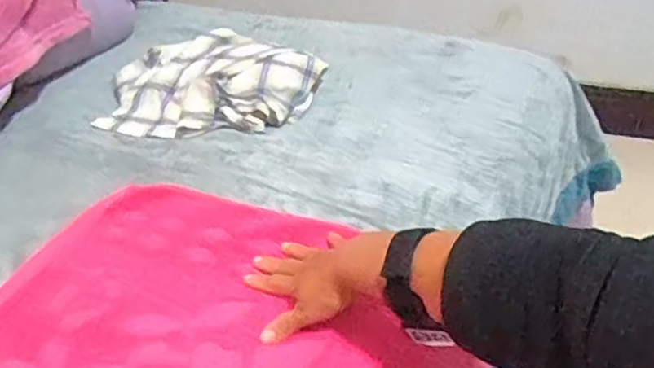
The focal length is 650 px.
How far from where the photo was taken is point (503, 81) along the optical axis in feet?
2.873

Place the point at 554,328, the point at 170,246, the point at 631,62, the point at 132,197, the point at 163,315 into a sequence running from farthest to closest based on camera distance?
the point at 631,62 → the point at 132,197 → the point at 170,246 → the point at 163,315 → the point at 554,328

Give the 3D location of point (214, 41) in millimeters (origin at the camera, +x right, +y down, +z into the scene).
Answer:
(-166, -210, 960)

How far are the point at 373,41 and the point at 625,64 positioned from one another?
87.1cm

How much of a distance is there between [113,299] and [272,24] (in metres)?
0.604

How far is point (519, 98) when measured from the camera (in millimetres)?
849

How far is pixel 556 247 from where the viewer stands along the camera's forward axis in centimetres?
38.6

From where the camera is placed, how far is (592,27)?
1.466m

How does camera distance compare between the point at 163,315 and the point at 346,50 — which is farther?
the point at 346,50

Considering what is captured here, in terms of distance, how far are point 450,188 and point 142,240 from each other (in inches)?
13.28

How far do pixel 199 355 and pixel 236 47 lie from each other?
1.657ft

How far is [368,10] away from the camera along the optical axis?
1855 mm

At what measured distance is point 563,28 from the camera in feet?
4.966

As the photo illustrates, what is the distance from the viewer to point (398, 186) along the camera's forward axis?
2.350 ft

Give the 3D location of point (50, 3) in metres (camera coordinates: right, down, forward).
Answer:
(-0.393, -0.257, 0.925)

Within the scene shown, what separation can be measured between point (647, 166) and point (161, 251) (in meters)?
1.295

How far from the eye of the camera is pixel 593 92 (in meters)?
1.690

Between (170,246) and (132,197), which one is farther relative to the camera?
(132,197)

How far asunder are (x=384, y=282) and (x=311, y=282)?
8.8 centimetres

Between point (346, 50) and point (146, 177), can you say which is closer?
point (146, 177)

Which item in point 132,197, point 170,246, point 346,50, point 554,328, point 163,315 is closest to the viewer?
point 554,328

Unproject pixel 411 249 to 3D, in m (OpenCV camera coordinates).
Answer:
(0.061, 0.048, 0.472)

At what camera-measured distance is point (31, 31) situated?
90.0cm
